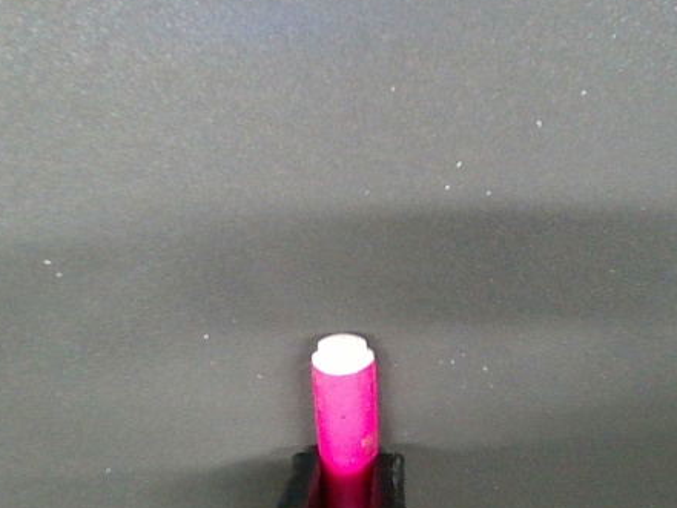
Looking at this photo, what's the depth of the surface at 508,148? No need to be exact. 143 mm
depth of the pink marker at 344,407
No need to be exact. 134 mm
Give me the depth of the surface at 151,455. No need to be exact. 161 mm
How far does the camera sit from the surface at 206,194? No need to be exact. 146 mm
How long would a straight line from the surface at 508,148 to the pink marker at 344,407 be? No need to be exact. 73 mm
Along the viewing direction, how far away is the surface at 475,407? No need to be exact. 158 mm
